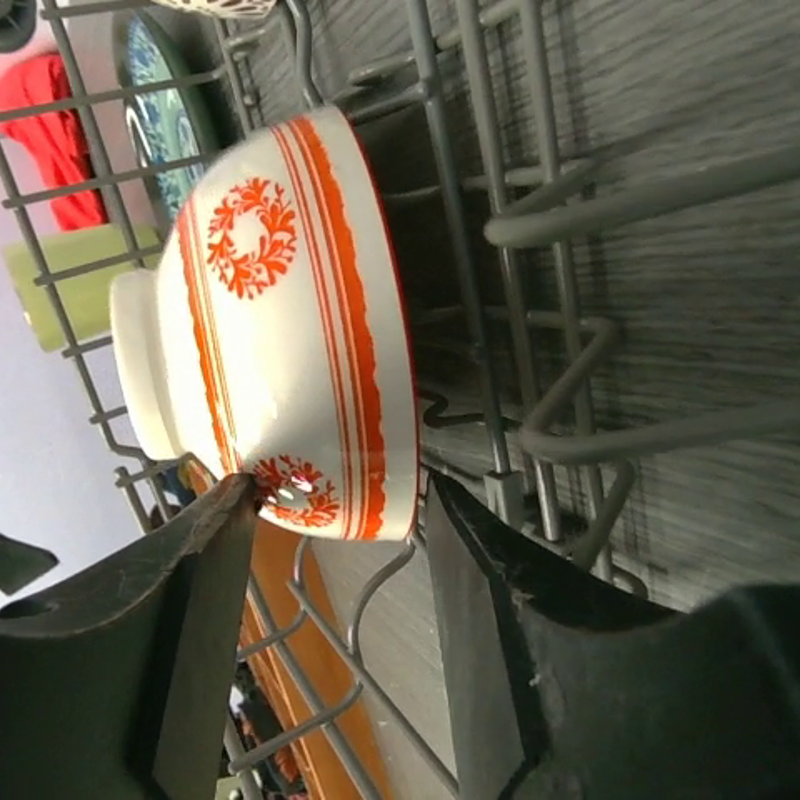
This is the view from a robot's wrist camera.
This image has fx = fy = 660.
Input: Reading the photo left to right like a line of English text, do you come to the rack seen at (544, 217) before or after the photo's centre?
a: before
b: after
Output: b
Input: If the gripper is at the image centre, which way, left or right, must it move in the image to get away from the bowl seen at (265, 365)?
a: right
b: left
Output: a
